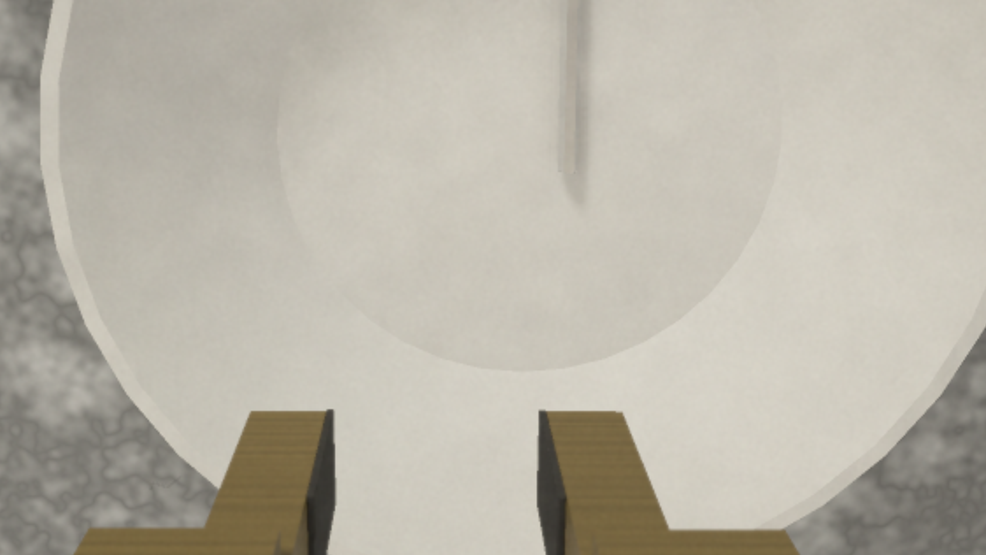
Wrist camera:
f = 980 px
(1) how far is the plate at x=404, y=122 away from the gripper tips
Answer in a sentence.
Solution: It's 0.064 meters.
(2) whats the distance gripper tips -> the point at x=655, y=118
Tell me briefly.
Solution: approx 0.076 meters
